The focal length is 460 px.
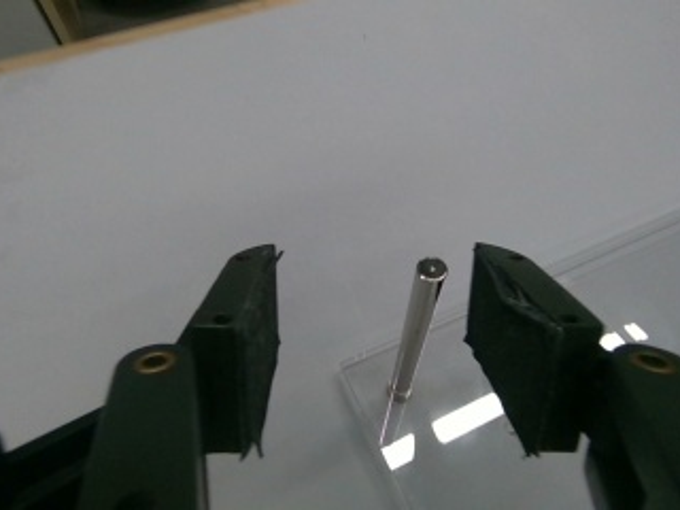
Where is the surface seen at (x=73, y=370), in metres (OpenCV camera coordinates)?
(-0.089, 0.039, 0.151)

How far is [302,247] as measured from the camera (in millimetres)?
180

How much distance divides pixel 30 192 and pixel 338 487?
0.180m

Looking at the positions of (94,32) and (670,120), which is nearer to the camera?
(670,120)

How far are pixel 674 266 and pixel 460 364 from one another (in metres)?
0.092

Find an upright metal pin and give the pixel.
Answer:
(415, 328)

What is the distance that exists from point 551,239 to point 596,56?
0.453 feet

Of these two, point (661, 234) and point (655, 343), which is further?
point (661, 234)

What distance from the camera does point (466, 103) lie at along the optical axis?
23.1 centimetres

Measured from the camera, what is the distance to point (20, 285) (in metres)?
0.171

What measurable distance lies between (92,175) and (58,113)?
5.6cm

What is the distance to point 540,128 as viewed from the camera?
219 millimetres

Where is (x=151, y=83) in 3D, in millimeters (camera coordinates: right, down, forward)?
(-102, -92, 246)

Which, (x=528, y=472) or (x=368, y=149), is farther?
(x=368, y=149)

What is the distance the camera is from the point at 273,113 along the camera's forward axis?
0.751 ft

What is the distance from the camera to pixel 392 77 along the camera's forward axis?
0.805 feet

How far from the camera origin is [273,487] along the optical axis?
5.12 inches

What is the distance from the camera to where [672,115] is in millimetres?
223
